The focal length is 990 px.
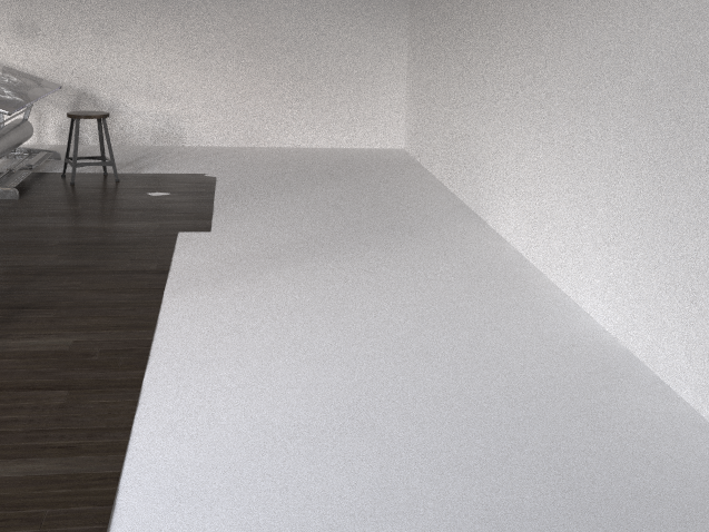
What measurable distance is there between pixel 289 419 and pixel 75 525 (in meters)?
0.90

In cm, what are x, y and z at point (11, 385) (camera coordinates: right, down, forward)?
(-126, 44, 374)

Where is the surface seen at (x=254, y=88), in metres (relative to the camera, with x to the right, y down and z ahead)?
(-0.97, -1.72, 9.54)

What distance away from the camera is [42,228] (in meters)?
6.14

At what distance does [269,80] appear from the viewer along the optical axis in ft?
31.3

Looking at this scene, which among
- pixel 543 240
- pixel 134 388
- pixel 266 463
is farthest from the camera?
pixel 543 240

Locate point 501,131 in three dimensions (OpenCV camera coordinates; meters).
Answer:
(0.94, -0.86, 6.23)

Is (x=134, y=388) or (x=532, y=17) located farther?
(x=532, y=17)

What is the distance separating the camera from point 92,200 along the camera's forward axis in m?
6.99

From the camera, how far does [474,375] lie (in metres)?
3.92

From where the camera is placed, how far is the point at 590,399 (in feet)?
12.2

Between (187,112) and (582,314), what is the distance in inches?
227

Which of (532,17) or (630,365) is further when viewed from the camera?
(532,17)

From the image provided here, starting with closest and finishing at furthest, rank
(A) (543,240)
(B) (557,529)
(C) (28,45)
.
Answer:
(B) (557,529), (A) (543,240), (C) (28,45)

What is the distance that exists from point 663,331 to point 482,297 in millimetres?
1217

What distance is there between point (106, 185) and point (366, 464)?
4938 millimetres

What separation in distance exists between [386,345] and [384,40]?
5.90 m

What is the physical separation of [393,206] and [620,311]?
9.72 feet

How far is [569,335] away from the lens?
14.5ft

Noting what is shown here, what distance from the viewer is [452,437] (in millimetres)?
3370

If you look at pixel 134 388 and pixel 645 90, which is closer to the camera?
pixel 134 388

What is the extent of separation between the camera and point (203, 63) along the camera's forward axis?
9.42m

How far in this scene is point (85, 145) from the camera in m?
9.48
